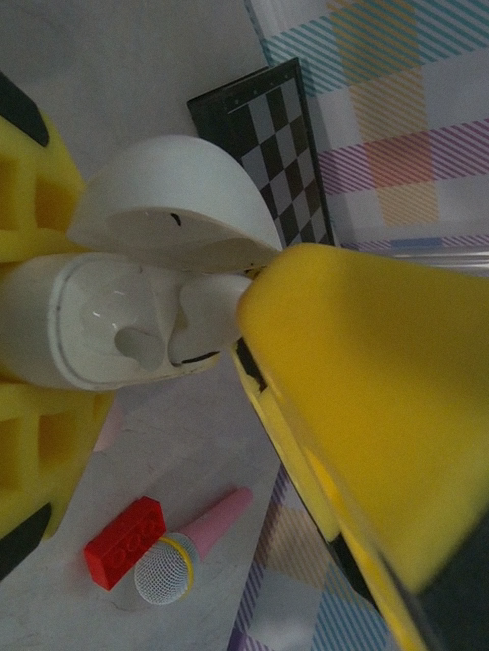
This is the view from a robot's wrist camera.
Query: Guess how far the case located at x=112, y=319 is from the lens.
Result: 0.060 metres
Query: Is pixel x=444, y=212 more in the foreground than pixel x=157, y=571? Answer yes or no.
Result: No
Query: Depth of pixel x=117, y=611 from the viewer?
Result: 0.334 metres
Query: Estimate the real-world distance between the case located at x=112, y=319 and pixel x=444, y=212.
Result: 0.702 metres
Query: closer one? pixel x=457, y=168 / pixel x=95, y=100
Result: Pixel x=95, y=100
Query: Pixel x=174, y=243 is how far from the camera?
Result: 0.065 metres
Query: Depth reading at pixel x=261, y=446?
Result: 0.531 metres
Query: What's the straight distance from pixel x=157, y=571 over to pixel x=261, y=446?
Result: 0.227 metres
